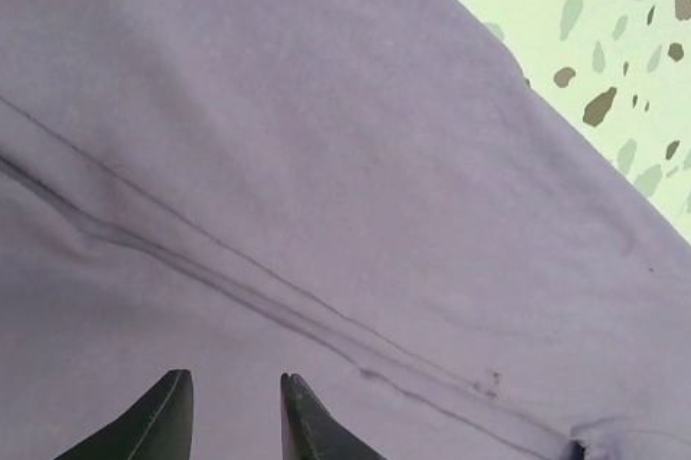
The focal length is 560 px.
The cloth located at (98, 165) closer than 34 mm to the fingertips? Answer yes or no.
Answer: no
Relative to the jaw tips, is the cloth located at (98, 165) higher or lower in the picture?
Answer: higher
